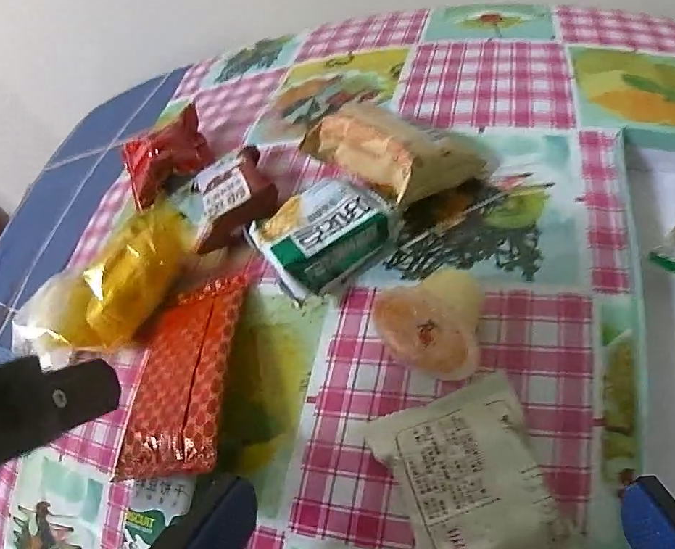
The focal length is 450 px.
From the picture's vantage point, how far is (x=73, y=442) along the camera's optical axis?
0.241 m

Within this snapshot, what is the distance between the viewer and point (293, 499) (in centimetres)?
17.3

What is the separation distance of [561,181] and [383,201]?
0.101m

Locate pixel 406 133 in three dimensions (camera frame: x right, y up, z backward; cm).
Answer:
(3.3, 7.5, -22.6)

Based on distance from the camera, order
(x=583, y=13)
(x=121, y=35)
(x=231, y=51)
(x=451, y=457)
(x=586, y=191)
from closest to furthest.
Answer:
(x=451, y=457) → (x=586, y=191) → (x=583, y=13) → (x=231, y=51) → (x=121, y=35)

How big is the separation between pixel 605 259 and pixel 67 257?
429mm

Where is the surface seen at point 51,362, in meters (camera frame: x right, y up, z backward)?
(-0.190, -0.046, -0.245)

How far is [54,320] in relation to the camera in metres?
0.252

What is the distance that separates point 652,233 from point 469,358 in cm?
12.0

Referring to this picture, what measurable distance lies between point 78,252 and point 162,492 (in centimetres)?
28.0

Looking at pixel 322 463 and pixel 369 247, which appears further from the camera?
pixel 369 247

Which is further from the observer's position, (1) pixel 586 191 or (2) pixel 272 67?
(2) pixel 272 67

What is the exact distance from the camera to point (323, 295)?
229 millimetres

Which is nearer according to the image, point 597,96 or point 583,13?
point 597,96

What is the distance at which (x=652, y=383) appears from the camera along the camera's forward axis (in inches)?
5.68

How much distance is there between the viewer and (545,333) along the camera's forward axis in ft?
0.581

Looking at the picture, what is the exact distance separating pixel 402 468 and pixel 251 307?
0.420 feet

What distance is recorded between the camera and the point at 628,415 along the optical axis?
0.472 feet

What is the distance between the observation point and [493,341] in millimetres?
185

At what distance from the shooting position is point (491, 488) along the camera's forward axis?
0.133 m

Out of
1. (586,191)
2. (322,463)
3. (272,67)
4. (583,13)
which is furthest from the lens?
(272,67)

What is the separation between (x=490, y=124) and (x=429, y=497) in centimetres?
22.6

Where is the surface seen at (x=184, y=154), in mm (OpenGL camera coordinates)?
(-123, 96, -329)
